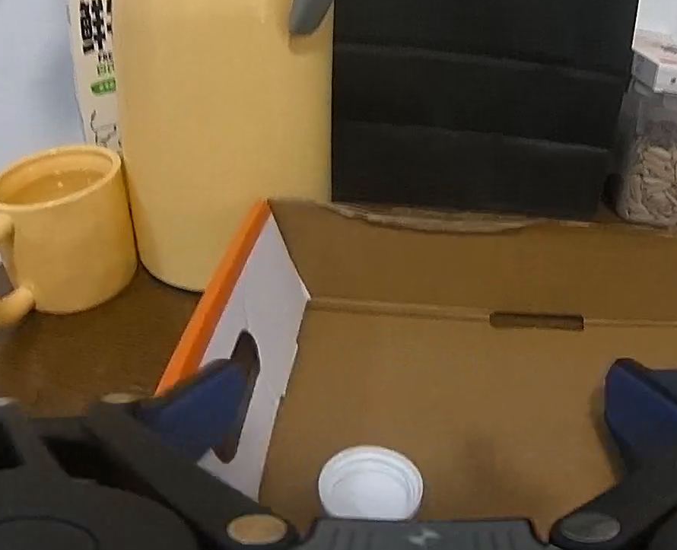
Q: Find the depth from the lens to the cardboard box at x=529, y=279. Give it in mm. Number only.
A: 315
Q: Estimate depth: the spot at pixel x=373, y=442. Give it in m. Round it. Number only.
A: 0.26
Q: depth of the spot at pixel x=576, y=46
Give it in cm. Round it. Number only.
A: 37
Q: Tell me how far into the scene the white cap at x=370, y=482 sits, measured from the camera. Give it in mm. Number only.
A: 218
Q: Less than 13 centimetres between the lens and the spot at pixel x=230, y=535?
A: yes
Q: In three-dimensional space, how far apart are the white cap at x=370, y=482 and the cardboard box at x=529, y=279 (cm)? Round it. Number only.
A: 16
